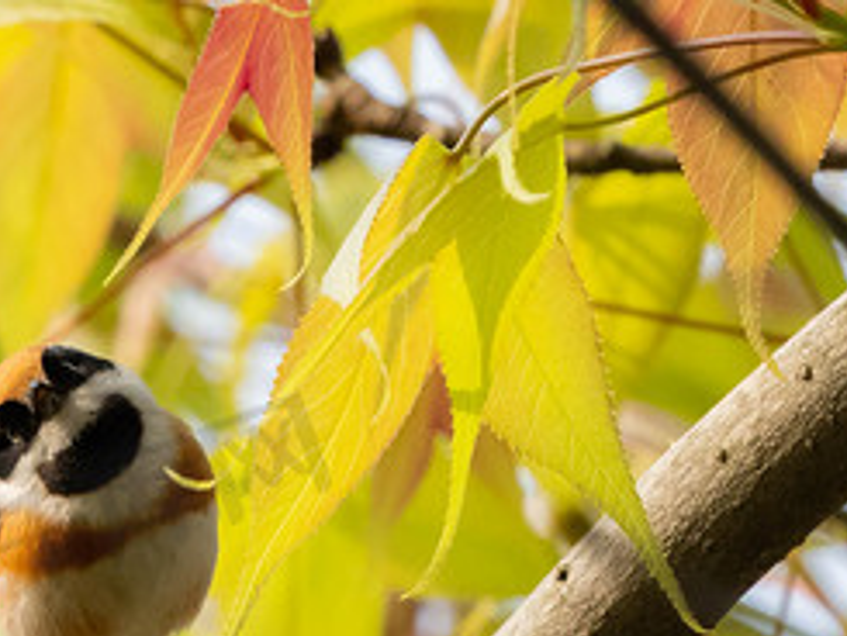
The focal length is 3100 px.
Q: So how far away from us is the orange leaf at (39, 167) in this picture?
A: 0.556 m
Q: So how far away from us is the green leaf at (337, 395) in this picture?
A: 0.408 m
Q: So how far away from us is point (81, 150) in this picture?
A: 0.560 m
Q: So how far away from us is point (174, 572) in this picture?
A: 0.572 m
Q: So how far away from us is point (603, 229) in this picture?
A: 0.531 m
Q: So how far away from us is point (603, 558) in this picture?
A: 0.456 m
